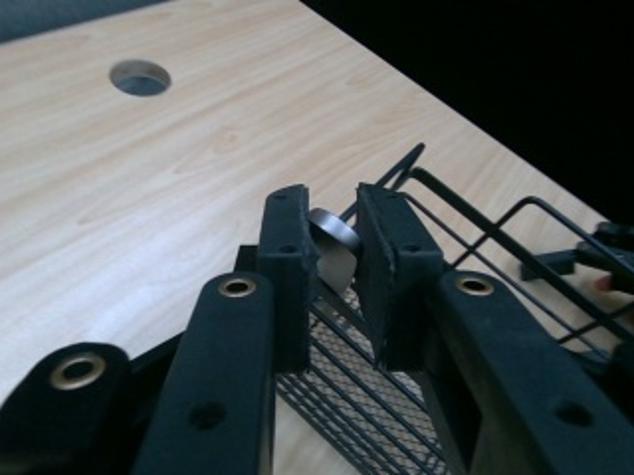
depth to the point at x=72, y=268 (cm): 25.5
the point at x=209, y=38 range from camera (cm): 42.7
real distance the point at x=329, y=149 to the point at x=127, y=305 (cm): 21.6
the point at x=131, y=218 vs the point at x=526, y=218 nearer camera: point at x=131, y=218
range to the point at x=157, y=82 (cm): 36.9
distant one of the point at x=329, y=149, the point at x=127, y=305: point at x=329, y=149
